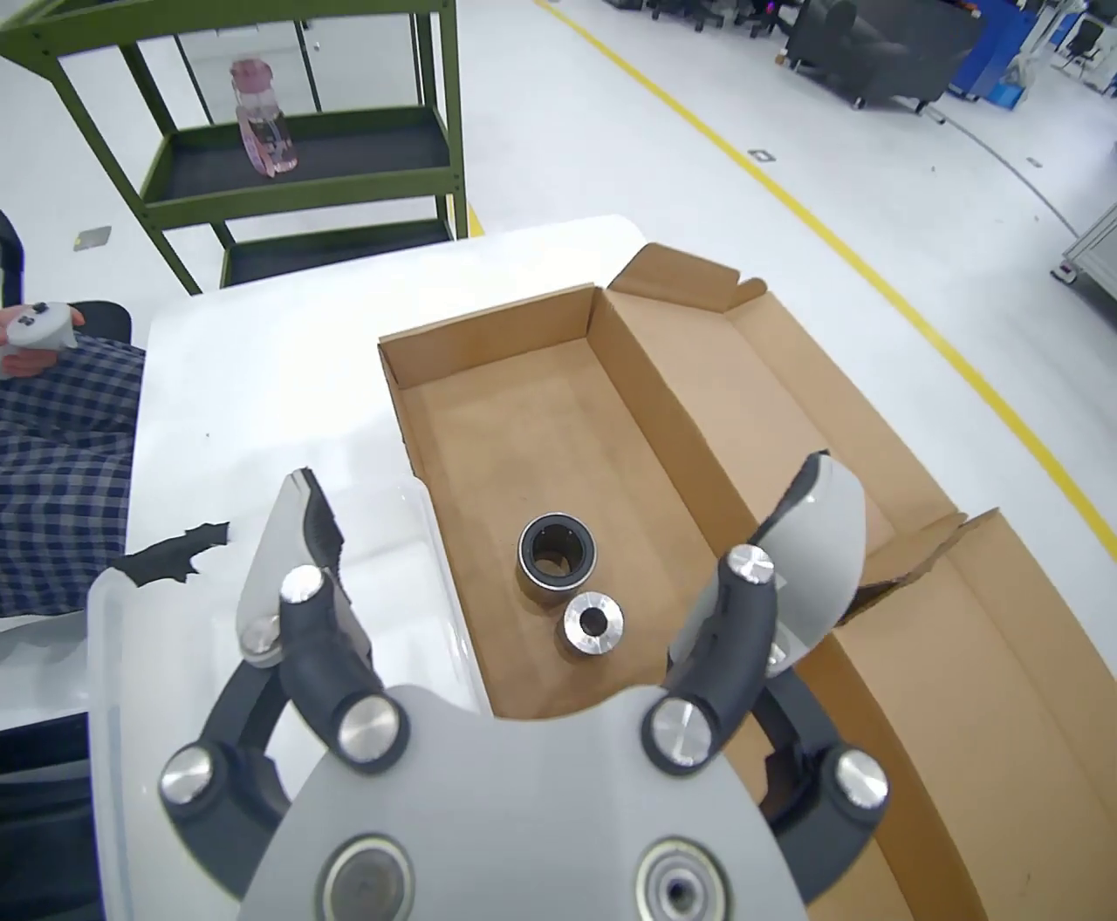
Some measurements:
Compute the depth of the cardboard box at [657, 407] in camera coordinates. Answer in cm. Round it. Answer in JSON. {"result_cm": 36}
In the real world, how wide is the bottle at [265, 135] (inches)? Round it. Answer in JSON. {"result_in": 4}
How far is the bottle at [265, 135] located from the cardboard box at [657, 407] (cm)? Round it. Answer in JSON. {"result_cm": 107}
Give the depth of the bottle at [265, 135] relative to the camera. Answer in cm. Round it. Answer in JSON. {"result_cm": 86}
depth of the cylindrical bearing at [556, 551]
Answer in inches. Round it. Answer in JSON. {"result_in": 12}
